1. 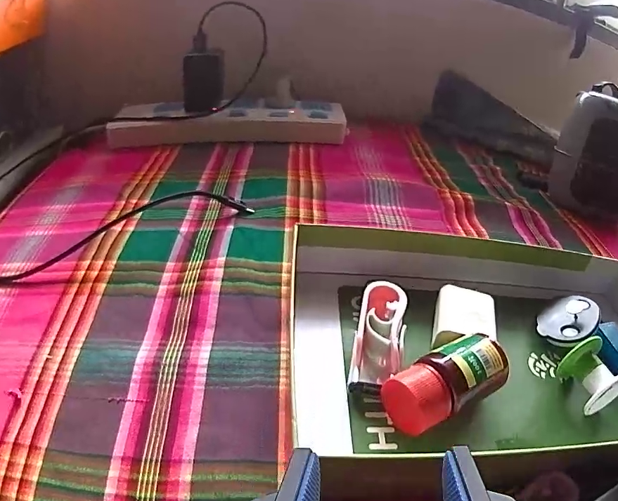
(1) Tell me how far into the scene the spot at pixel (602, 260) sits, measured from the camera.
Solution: 256 millimeters
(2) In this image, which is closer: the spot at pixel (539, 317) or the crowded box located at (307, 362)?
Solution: the crowded box located at (307, 362)
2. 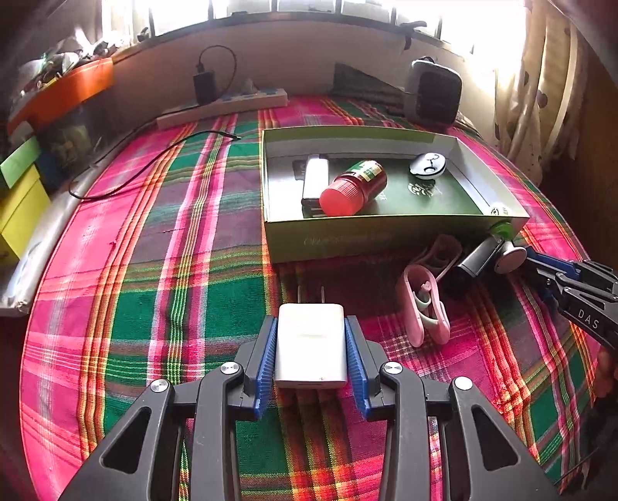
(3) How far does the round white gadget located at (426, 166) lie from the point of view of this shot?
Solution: 211 millimeters
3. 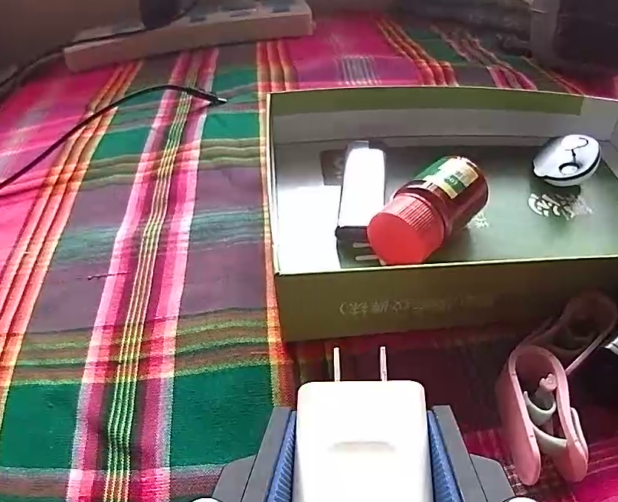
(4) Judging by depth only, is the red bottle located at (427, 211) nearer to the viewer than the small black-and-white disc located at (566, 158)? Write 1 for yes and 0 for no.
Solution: 1
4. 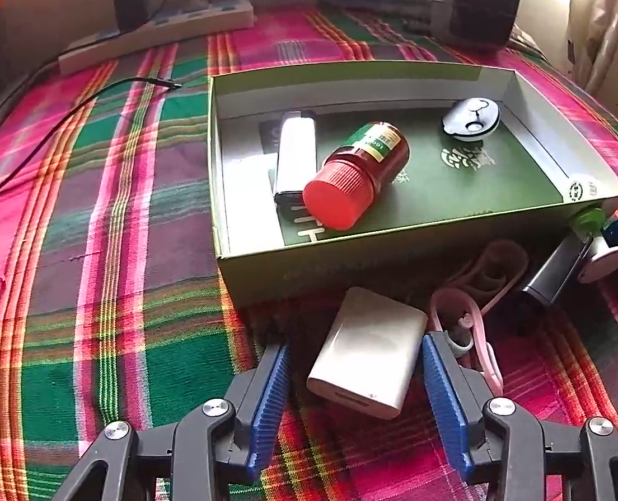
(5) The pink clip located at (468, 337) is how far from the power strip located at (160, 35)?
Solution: 433 millimeters
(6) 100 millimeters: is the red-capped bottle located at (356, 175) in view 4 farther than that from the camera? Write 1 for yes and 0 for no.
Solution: 1
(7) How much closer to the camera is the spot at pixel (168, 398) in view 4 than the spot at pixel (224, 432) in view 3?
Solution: 33 millimeters
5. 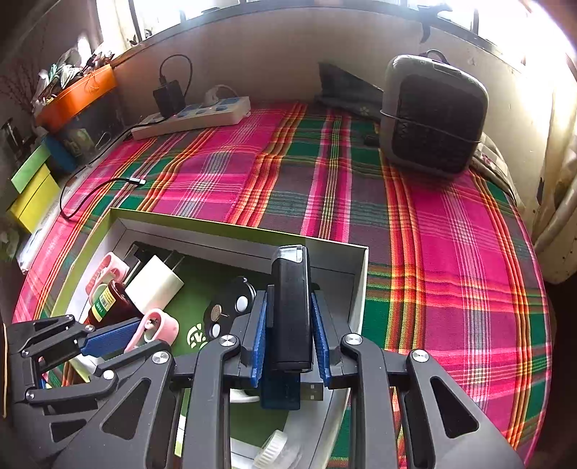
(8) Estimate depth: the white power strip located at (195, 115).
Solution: 310 millimeters
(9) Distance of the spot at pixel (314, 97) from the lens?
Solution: 347 millimeters
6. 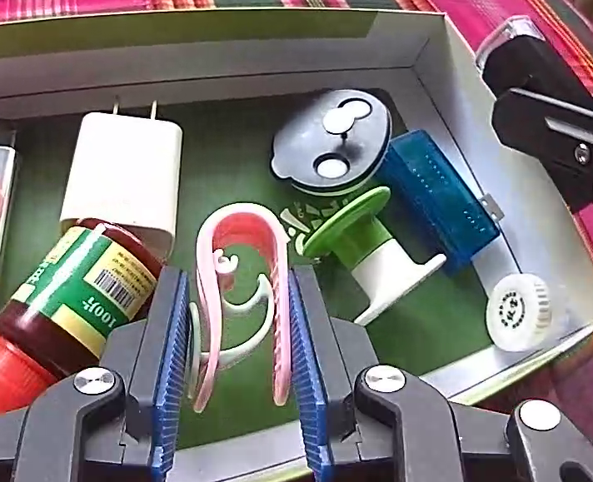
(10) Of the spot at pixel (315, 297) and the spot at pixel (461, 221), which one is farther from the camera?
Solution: the spot at pixel (461, 221)
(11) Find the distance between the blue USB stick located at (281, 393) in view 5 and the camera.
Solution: 97 millimeters
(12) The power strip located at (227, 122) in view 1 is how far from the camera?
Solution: 432 millimeters
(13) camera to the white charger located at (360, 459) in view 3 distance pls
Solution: 100 millimeters
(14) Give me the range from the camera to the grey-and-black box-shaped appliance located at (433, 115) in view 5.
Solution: 157 millimeters
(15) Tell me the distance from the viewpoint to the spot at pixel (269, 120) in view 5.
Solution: 313 millimeters
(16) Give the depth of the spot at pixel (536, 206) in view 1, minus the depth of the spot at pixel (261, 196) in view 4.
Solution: 218 millimeters
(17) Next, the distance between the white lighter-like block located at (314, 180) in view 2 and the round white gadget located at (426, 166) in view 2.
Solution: 123 millimeters
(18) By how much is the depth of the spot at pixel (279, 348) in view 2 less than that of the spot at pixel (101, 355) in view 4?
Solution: 23 millimeters
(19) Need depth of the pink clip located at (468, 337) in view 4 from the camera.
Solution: 118 millimeters
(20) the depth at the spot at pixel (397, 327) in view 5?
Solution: 129 millimeters
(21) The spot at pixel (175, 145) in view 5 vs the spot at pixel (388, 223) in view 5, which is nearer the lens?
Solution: the spot at pixel (388, 223) in view 5
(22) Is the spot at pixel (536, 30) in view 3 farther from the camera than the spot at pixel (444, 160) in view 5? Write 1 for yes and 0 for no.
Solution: 1
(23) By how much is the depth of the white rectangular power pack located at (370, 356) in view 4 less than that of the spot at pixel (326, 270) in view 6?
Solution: 60 millimeters
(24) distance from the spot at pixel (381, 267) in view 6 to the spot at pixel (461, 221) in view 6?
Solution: 50 millimeters
